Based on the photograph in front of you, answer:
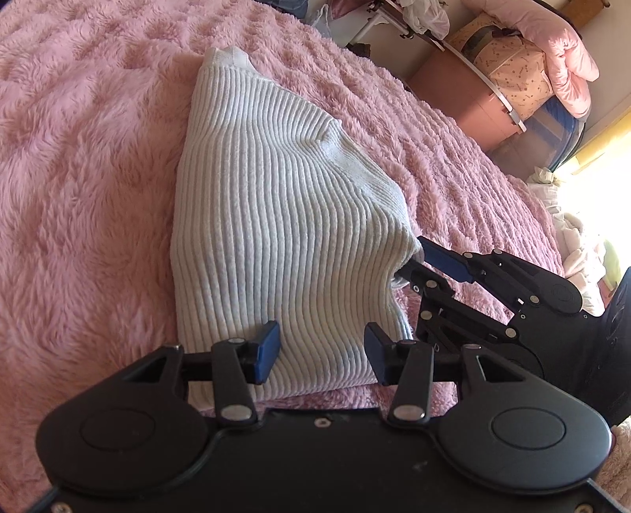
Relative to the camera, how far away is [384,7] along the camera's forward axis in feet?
3.214

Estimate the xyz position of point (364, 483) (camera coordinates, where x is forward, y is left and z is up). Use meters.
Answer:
(0.041, -0.007, -0.041)

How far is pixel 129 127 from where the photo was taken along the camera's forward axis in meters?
0.160

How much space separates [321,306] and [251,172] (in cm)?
8.9

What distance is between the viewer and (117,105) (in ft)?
0.518

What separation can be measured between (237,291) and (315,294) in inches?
1.71

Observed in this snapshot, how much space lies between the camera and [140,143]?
0.166 meters

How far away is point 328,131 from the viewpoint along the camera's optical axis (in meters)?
0.251

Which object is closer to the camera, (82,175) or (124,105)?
(82,175)

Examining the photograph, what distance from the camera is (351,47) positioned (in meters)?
1.132

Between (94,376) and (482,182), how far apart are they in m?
0.816

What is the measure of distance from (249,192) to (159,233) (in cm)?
6.1

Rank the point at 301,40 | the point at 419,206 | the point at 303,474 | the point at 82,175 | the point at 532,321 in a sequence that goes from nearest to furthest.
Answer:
the point at 303,474, the point at 82,175, the point at 532,321, the point at 419,206, the point at 301,40

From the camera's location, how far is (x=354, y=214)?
0.632ft

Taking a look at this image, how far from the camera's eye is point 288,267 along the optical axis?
157mm

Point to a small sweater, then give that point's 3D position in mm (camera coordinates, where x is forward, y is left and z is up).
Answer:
[283, 237], at (159, 22, 10)

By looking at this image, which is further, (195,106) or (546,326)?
(195,106)

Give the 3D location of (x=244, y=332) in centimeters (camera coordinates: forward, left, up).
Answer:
(13.7, 3.9, -3.7)
